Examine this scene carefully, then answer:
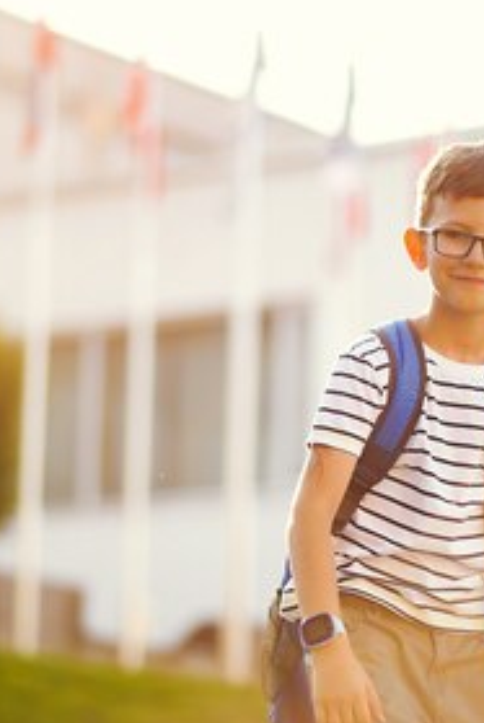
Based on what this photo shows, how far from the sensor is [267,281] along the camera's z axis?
2567cm

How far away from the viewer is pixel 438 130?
20.2 metres

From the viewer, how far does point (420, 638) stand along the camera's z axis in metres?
4.23

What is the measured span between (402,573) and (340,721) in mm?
284

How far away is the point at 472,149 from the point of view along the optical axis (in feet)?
14.0

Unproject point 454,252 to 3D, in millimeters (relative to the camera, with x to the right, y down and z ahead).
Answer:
(325, -167, 4257)

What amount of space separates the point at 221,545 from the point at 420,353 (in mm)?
21250

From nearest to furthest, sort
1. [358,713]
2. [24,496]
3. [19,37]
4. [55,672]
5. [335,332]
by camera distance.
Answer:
[358,713] → [55,672] → [24,496] → [335,332] → [19,37]

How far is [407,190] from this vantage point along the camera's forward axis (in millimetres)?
23296

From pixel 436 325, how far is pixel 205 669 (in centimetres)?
1813

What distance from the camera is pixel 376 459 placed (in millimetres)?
4217

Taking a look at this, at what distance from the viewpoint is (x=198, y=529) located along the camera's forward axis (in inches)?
1013

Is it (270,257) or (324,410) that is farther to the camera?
(270,257)

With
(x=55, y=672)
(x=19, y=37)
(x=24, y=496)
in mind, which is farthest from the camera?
(x=19, y=37)

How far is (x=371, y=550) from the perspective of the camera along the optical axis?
424 centimetres

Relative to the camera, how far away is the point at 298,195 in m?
25.5

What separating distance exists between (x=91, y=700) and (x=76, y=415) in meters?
12.0

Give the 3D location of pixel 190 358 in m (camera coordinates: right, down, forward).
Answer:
(-0.50, -0.02, 26.79)

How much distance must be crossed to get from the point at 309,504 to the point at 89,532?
74.3 ft

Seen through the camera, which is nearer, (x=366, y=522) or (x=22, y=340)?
(x=366, y=522)

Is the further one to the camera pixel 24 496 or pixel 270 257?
pixel 270 257

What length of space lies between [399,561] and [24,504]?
1505 centimetres

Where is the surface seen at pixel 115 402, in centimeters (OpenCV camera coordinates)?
(-124, 41, 2730)
